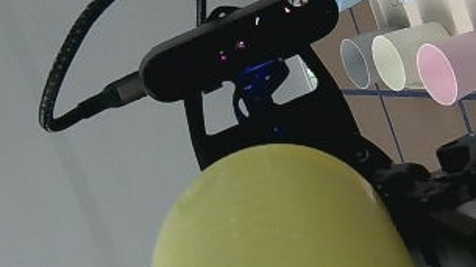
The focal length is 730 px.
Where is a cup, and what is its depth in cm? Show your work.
Position in the image: (464, 63)
Edges: (457, 36), (471, 91)
Apparent size = √((471 − 457)² + (91 − 36)²) = 57 px
Actual size ≈ 6.4 cm
Depth = focal length × actual size / apparent size = 730 × 6.4 / 57 = 82.0 cm
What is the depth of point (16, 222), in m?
2.009
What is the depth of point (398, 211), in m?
0.262
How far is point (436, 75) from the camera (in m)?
0.842
